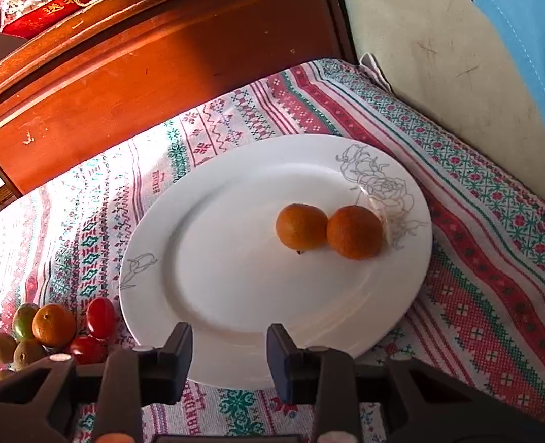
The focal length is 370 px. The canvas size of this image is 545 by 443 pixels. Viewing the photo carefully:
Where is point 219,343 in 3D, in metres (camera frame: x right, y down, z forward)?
(-0.028, 0.066, 0.195)

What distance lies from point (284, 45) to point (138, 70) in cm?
15.8

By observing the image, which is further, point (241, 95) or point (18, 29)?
point (18, 29)

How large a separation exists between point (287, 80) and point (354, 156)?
16.5 cm

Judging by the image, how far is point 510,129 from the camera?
20.5cm

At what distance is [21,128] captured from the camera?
35.4 centimetres

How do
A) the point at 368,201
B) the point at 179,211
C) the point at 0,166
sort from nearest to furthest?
the point at 368,201, the point at 179,211, the point at 0,166

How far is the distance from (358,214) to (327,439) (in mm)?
161

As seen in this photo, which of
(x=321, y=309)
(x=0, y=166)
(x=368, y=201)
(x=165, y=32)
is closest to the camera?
(x=321, y=309)

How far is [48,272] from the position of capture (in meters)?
0.291

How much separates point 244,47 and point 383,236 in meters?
0.265

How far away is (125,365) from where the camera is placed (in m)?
0.079

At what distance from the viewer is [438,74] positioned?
26.7cm

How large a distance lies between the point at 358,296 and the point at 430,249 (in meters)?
0.047

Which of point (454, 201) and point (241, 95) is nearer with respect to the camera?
point (454, 201)

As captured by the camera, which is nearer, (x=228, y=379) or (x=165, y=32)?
(x=228, y=379)

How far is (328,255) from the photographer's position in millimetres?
223

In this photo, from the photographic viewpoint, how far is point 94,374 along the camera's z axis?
0.080m

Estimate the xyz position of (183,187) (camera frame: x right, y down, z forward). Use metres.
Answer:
(-0.071, -0.028, 0.297)

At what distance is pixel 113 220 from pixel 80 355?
135mm

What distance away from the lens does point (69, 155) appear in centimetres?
39.2

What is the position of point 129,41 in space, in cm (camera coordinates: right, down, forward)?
(-14.0, -18.6, 33.4)

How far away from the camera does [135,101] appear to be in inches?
14.86
